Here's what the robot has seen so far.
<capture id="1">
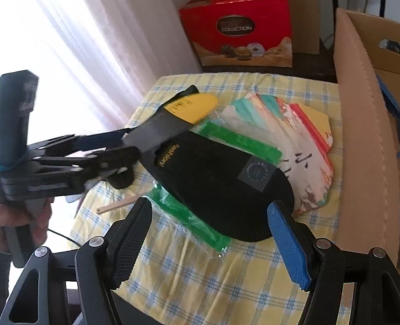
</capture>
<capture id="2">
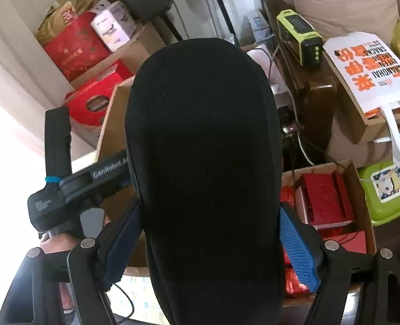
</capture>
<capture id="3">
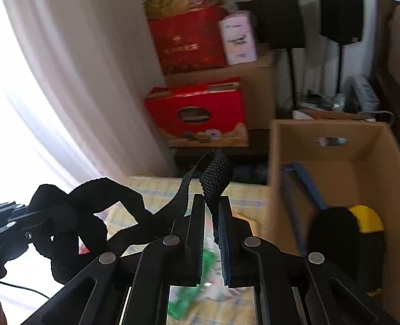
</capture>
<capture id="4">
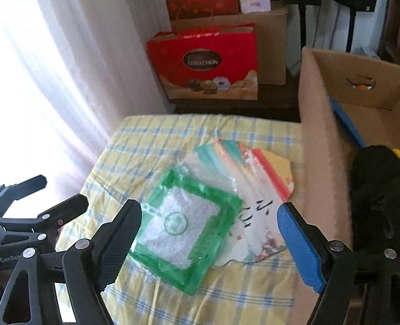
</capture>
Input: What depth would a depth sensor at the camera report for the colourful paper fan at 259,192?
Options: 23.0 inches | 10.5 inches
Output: 10.5 inches
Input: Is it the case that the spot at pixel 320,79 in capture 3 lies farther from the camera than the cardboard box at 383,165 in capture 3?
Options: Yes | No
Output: Yes
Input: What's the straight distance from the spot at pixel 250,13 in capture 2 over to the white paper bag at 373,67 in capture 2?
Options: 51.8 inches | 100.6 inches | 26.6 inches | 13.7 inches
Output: 26.6 inches
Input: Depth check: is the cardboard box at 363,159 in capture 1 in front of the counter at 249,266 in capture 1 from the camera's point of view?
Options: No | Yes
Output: Yes
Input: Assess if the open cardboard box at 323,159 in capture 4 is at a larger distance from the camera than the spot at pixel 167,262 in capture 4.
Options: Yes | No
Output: No
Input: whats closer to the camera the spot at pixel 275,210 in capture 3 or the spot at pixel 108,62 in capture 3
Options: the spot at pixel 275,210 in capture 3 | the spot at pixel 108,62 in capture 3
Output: the spot at pixel 275,210 in capture 3
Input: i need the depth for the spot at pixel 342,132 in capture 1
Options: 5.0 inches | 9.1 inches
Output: 9.1 inches
